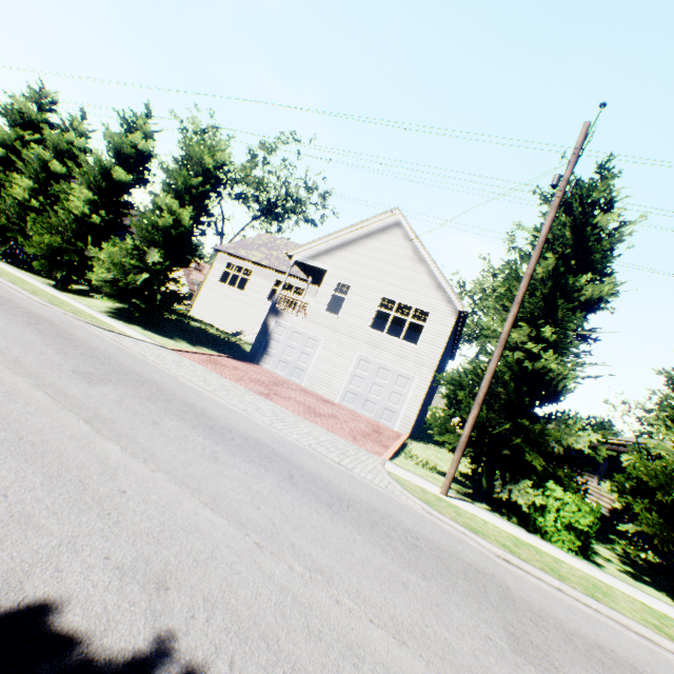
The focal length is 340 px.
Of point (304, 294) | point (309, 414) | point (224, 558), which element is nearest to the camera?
point (224, 558)

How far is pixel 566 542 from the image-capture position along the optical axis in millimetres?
8852

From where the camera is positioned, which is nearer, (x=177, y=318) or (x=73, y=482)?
(x=73, y=482)

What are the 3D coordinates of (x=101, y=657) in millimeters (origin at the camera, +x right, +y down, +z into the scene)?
(-1333, 1817, 1909)

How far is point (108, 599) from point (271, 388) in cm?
1279

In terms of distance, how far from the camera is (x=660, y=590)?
9.75 meters

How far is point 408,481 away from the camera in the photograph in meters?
8.96

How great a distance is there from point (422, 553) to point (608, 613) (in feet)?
12.9

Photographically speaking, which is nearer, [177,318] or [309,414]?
[309,414]

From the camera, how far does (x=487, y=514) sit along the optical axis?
9242mm

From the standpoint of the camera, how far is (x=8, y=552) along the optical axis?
7.50 ft

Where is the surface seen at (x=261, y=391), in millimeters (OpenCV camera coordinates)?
(-3051, 2198, 13656)

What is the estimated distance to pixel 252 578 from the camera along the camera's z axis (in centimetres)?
303

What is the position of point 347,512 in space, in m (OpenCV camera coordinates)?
(0.16, 2.82, 5.42)

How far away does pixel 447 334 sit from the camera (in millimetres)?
17094

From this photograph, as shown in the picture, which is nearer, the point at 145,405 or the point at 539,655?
the point at 539,655

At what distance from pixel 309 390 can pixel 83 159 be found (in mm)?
17748

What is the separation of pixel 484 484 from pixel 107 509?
9.43 meters

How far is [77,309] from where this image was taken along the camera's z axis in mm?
13703

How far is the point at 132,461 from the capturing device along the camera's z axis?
4.11 m

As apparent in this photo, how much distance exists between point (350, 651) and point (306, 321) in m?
17.2

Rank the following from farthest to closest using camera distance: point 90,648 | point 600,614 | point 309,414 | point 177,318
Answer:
1. point 177,318
2. point 309,414
3. point 600,614
4. point 90,648

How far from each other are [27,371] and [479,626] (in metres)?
7.40
